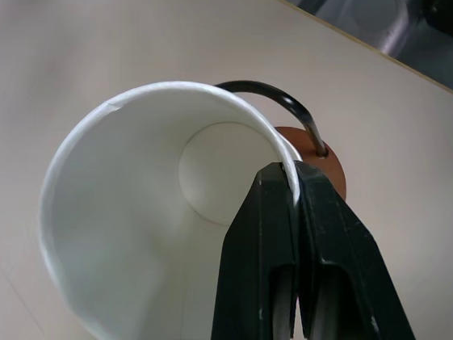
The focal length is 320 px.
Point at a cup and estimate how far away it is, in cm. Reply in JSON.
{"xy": [149, 178], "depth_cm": 13.4}
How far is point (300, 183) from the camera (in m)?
0.08
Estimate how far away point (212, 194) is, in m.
0.16
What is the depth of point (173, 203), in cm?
15.0
